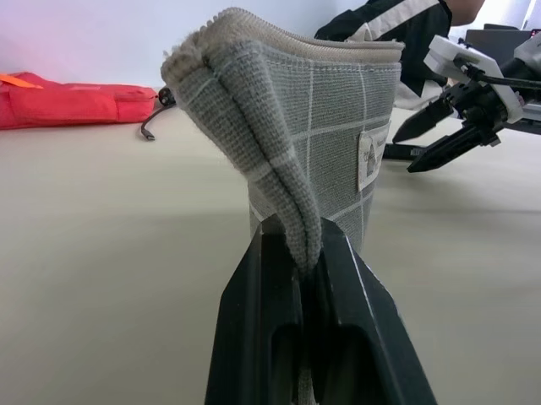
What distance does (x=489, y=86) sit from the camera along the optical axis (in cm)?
28.7

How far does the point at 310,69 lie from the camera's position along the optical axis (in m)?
0.10

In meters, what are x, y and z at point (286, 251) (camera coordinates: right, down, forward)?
(0.003, 0.010, 0.067)

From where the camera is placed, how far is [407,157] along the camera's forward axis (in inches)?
14.57

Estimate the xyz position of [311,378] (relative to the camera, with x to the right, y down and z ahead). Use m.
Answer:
(0.008, 0.035, 0.066)

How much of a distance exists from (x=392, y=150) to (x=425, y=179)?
0.05m

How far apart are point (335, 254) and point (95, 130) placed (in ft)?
1.50

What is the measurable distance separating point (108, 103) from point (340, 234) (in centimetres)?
44.7

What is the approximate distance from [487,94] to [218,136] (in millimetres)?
319

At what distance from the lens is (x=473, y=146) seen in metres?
0.32

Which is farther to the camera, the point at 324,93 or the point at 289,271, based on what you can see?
the point at 324,93

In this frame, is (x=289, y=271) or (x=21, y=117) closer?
(x=289, y=271)

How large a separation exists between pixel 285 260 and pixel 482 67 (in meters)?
0.31

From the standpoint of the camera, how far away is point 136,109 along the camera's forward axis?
0.46 meters

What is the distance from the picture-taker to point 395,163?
0.38 meters

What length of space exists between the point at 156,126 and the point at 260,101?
17.71 inches

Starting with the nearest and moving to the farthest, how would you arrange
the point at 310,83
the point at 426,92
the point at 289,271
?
the point at 289,271
the point at 310,83
the point at 426,92

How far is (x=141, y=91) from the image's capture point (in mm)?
465

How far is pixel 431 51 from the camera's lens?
1.016ft

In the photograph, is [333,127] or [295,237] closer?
[295,237]

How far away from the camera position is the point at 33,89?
1.322 ft

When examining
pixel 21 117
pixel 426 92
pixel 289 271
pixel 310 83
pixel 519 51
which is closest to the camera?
pixel 289 271

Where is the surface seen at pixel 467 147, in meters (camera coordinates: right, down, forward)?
(0.191, -0.055, 0.317)
